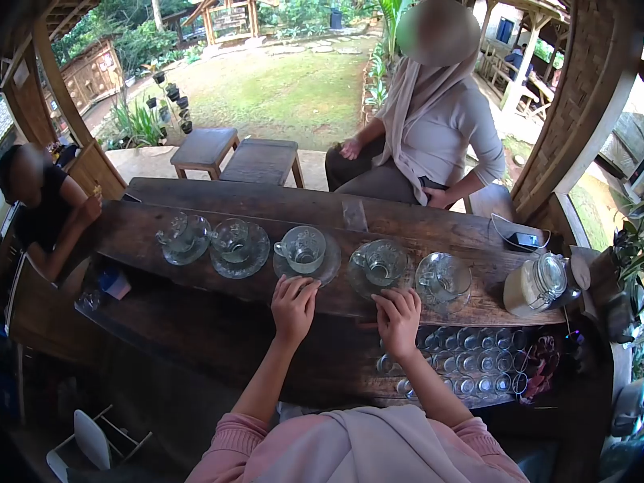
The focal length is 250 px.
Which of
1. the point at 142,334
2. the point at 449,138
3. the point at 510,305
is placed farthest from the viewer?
the point at 449,138

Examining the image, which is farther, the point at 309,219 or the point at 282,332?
the point at 309,219

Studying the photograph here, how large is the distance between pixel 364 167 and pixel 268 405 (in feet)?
3.001

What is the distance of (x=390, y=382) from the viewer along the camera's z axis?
526 millimetres

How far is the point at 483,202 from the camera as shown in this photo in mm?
976

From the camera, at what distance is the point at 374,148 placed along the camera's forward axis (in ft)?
3.070

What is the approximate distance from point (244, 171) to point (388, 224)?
2.237 ft

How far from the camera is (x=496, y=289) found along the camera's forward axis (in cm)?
48.2

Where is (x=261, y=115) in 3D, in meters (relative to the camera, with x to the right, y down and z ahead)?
(-0.864, -1.752, 3.076)

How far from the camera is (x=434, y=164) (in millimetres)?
757

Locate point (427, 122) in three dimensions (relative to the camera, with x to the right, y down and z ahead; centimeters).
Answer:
(32.3, -36.4, 64.5)

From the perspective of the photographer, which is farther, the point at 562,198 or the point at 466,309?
the point at 562,198

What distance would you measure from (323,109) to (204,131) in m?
2.284

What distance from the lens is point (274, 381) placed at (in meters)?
0.404

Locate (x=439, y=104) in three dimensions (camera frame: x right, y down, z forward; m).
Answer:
(0.343, -0.401, 0.585)

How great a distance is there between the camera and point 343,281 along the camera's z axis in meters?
0.506

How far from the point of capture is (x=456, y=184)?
2.500 ft

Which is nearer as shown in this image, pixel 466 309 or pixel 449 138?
pixel 466 309

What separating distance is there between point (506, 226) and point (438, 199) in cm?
32.9

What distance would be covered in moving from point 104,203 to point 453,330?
3.934 ft

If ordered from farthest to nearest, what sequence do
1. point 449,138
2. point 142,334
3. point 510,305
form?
point 449,138
point 142,334
point 510,305

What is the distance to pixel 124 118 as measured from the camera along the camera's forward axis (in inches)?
107.55

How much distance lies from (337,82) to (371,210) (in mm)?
3905
